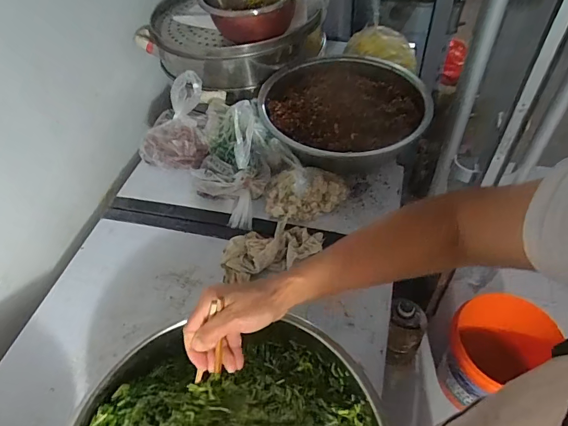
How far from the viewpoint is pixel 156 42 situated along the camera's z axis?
1040 millimetres

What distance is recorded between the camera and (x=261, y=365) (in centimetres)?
56.6

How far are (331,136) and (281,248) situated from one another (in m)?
0.273

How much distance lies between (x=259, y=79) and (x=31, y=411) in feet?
2.831

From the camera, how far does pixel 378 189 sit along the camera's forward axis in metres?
0.899

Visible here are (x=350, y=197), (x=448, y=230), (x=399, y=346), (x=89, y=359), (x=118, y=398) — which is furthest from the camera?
(x=399, y=346)

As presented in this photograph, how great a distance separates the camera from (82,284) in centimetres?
77.0

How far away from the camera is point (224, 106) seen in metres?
0.963

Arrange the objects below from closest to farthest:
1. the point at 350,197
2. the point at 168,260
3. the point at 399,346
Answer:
1. the point at 168,260
2. the point at 350,197
3. the point at 399,346

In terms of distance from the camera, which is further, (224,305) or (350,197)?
(350,197)

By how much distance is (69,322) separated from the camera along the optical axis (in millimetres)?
729

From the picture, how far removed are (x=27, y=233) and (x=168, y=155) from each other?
0.341m

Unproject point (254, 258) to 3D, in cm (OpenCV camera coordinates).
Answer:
(-5.7, 8.6, 74.8)

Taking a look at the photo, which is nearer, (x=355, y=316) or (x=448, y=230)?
(x=448, y=230)

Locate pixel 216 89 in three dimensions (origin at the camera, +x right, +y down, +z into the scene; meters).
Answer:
(-0.177, -0.324, 1.036)

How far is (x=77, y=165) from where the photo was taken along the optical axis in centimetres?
95.1

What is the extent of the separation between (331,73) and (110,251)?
68.4 centimetres

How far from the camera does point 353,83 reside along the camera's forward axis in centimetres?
97.3

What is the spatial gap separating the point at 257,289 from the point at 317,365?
20.9 centimetres

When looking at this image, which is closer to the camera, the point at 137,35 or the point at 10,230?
the point at 10,230

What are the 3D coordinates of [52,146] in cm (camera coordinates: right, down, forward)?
(-51.7, -14.8, 88.0)

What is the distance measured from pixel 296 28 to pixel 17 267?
85.1cm

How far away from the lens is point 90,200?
0.996 metres
